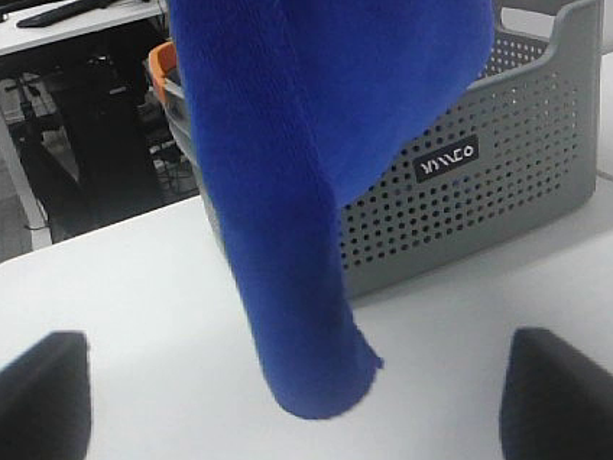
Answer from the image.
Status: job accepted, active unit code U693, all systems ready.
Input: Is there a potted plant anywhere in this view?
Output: No, there is no potted plant in view.
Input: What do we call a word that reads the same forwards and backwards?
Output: It is called a palindrome.
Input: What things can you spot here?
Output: Blue cloth, grey basket, white table, something orange, dark background furniture
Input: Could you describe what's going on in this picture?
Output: A blue piece of fabric hangs down in front of a grey plastic basket full of small holes, with its lower end close to a white surface. Dark blurred shapes sit at the bottom corners, and a dark area with another tabletop is visible in the background at the upper left.
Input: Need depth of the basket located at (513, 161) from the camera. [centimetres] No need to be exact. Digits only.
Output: 51
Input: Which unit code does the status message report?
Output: U693
